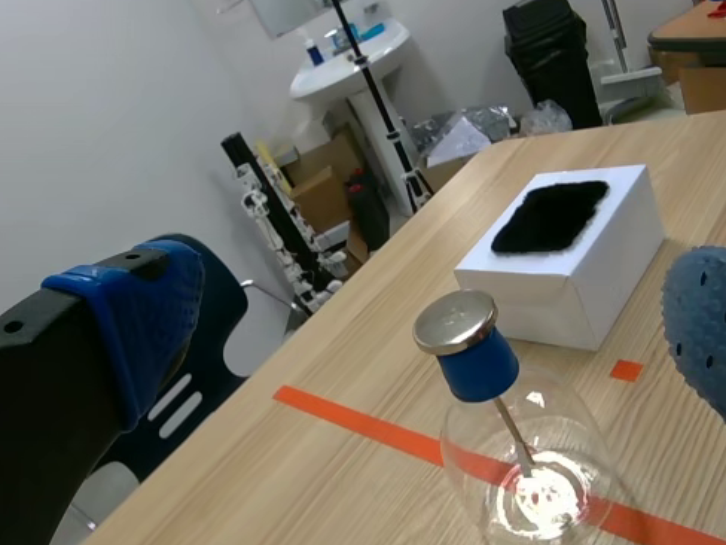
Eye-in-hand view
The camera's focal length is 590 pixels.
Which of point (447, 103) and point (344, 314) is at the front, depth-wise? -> Point (344, 314).
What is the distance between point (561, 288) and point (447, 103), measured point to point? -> 232.7 cm.
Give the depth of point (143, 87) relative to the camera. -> 190.6 cm.
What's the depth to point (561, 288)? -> 43.0 cm.
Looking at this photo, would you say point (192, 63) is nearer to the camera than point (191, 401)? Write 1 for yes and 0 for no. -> 0
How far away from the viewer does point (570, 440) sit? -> 30.8 cm.
